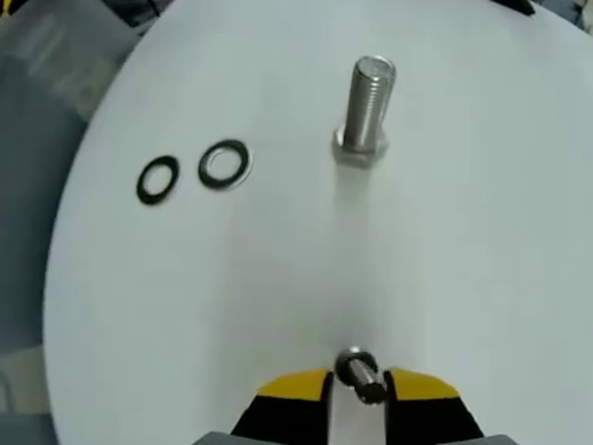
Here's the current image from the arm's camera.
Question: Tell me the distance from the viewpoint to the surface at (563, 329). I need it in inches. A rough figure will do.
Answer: ~5 inches

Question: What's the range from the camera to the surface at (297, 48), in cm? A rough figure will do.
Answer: ~21 centimeters

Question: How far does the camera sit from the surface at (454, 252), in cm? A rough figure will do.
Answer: ~14 centimeters

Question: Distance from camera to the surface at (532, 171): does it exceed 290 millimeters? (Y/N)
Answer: N

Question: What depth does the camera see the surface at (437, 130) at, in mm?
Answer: ~170 millimeters

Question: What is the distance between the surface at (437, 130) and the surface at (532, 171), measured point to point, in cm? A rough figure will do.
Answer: ~8 centimeters

